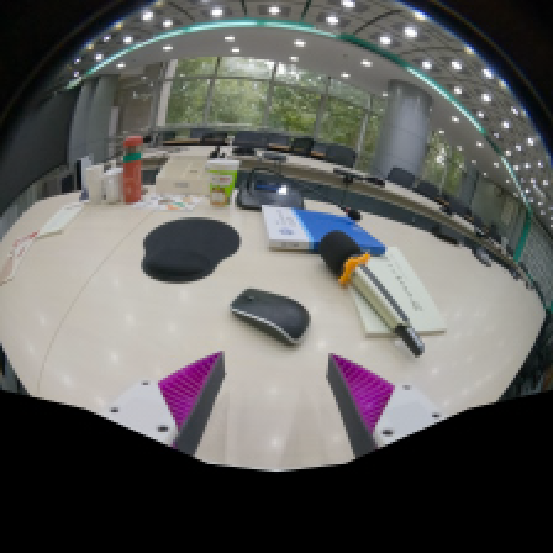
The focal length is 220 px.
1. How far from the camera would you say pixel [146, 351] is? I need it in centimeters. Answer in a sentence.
Measured from the camera, pixel [146, 351] is 22 cm away.
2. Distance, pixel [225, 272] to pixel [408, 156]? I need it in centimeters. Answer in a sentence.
Going straight from pixel [225, 272] to pixel [408, 156] covers 416 cm.
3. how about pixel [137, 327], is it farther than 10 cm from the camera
yes
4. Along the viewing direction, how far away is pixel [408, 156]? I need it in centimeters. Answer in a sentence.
Seen from the camera, pixel [408, 156] lies at a depth of 291 cm.
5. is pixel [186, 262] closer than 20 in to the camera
yes
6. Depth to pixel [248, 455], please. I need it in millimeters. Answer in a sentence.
Pixel [248, 455] appears at a camera distance of 149 mm.
